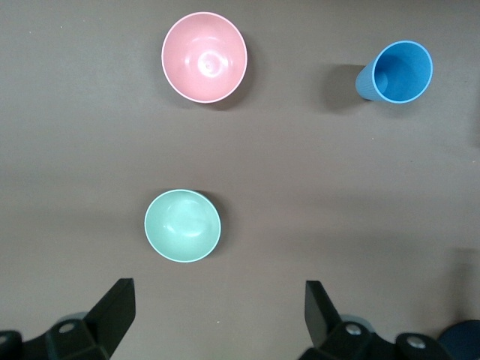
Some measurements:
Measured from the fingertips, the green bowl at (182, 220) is 16.1 in away.
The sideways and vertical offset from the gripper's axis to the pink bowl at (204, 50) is 1.9 in to the left and 9.5 in up.
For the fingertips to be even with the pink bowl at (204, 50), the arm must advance 13.9 in.
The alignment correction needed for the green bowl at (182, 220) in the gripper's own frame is 3.9 in to the left and 2.4 in down.
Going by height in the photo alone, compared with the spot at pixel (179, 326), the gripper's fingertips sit higher.
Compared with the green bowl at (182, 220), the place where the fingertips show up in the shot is lower.
